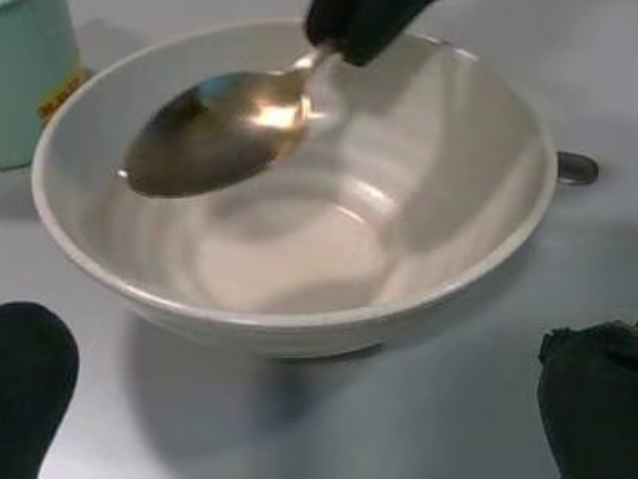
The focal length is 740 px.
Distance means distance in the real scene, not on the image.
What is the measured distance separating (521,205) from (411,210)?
0.057 metres

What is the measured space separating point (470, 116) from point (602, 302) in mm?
88

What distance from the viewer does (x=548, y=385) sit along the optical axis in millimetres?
102

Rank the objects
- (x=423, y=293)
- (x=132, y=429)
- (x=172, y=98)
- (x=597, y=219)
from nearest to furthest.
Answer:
(x=423, y=293) → (x=132, y=429) → (x=172, y=98) → (x=597, y=219)

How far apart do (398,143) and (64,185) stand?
0.410 feet

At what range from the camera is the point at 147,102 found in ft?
0.882

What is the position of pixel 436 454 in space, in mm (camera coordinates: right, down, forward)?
(37, 69, 235)

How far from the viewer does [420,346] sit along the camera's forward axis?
265 mm

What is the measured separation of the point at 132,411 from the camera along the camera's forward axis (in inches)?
9.36

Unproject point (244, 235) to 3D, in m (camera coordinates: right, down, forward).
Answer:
(-0.028, -0.001, 0.279)

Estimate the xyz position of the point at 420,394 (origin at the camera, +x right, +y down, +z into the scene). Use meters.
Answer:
(0.034, 0.053, 0.251)

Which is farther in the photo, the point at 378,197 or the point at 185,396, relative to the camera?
the point at 378,197

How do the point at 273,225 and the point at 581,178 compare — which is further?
the point at 581,178

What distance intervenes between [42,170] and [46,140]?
0.015 m

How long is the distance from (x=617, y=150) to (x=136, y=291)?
0.827 ft

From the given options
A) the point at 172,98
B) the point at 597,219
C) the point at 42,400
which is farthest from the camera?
the point at 597,219

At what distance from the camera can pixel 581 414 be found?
0.091 meters

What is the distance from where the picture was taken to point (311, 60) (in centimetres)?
26.2

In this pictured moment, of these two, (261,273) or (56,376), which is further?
(261,273)

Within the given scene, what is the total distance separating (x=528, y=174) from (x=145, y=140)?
0.417ft

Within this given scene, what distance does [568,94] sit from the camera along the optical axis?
0.378 metres

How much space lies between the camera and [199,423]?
235mm

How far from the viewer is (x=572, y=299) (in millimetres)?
286
